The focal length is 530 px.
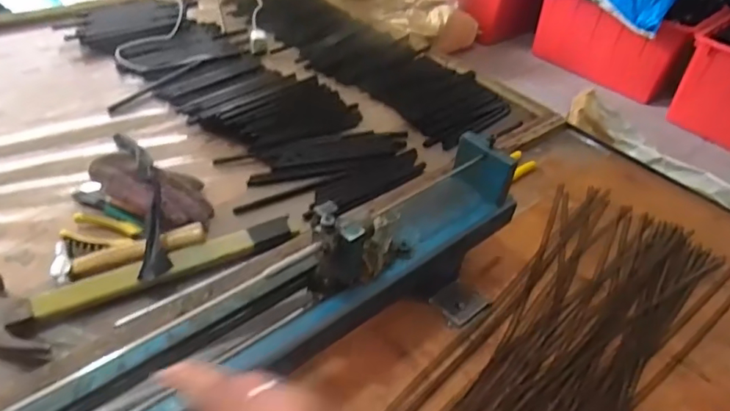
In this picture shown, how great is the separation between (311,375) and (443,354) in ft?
0.46

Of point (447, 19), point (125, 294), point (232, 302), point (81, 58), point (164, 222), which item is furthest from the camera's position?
point (447, 19)

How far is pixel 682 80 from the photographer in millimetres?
2472

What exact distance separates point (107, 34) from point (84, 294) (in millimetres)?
620

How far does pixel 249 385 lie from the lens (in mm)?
329

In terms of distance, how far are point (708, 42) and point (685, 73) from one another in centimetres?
18.7

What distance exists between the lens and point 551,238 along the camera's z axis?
69.6cm

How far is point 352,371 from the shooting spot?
51.0 cm

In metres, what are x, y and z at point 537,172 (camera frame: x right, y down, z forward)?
(0.258, -0.049, 0.793)

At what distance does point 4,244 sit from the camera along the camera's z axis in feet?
1.99

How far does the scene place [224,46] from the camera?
40.14 inches

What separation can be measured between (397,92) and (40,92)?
586mm

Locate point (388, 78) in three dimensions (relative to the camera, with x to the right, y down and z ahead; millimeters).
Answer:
(44, -233, 977)

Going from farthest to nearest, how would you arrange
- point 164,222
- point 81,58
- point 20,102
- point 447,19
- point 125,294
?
point 447,19
point 81,58
point 20,102
point 164,222
point 125,294

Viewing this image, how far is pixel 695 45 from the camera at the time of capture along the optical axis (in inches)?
90.99

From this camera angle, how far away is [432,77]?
3.285 feet

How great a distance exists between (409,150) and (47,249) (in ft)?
1.62

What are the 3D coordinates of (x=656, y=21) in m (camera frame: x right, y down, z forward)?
(1.275, -0.804, 2.319)

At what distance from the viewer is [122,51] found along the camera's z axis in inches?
36.48

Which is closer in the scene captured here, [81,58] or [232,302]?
[232,302]

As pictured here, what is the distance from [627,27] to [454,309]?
7.837ft

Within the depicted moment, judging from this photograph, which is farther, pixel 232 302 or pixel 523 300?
pixel 523 300
